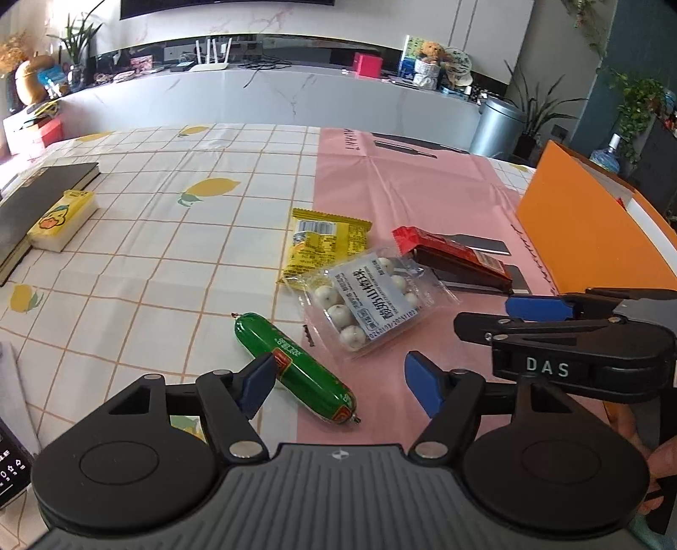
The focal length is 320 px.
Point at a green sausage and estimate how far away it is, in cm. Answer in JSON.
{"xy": [292, 366], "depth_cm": 16.2}
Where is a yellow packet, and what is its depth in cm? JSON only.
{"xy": [324, 246], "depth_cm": 24.0}
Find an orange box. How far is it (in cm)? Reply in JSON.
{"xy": [593, 237], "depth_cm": 23.9}
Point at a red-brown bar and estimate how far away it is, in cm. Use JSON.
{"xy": [459, 258], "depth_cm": 22.6}
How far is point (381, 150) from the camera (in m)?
0.418
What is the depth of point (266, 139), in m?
0.398
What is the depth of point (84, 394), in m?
0.137
